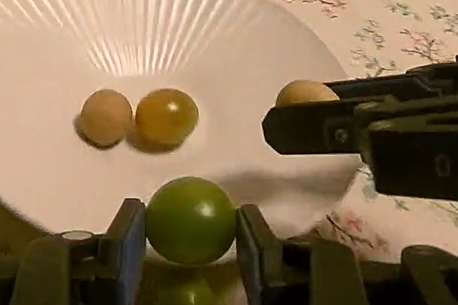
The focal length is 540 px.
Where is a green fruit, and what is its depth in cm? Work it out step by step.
Pixel: (191, 223)
Edges: (190, 177), (190, 264)
Apparent size = 264 - 177 = 87 px
Physical size ≈ 2.5 cm
Distance = focal length × physical size / apparent size = 540 × 2.5 / 87 = 15.5 cm
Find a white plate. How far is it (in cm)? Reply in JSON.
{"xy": [62, 30], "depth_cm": 29.8}
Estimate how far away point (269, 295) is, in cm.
10.0
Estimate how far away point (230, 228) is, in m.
0.150
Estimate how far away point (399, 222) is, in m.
0.271
